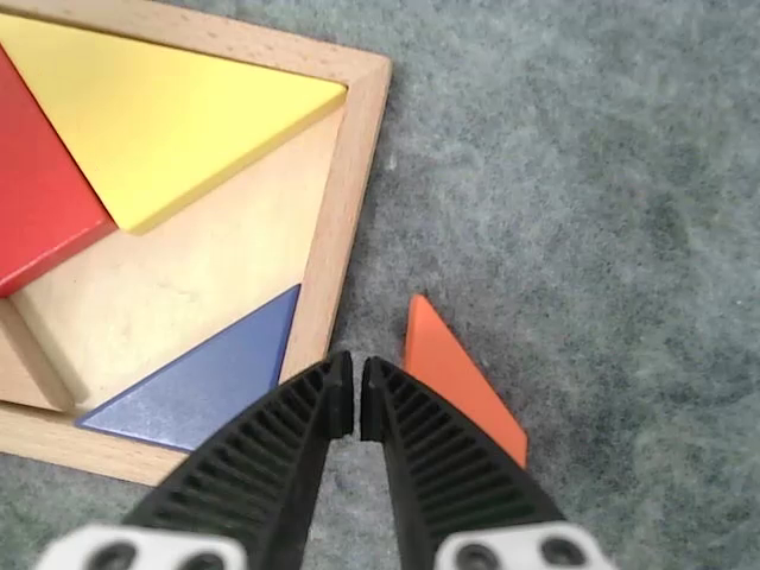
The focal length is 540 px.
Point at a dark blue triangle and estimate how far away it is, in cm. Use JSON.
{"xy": [175, 409], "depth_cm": 14.0}
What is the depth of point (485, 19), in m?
0.154
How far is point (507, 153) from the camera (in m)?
0.152
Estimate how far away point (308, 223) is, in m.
0.149
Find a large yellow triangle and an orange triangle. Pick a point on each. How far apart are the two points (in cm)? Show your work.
Large yellow triangle: pixel (157, 121), depth ≈ 14.2 cm
Orange triangle: pixel (436, 359), depth ≈ 14.0 cm
Gap in the image plane ≈ 9.6 cm
Depth gap = 14.2 - 14.0 = 0.2 cm
Total distance = √(gap in the image plane² + depth gap²) = √(9.6² + 0.2²) = 9.6 cm
